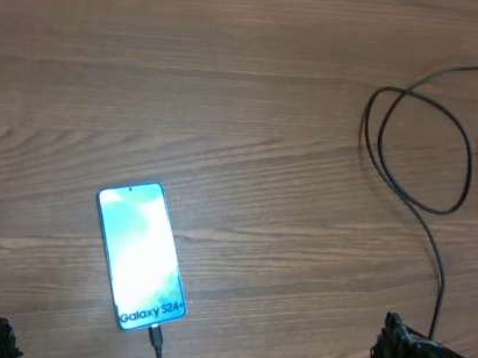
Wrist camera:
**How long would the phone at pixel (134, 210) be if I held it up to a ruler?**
155 mm

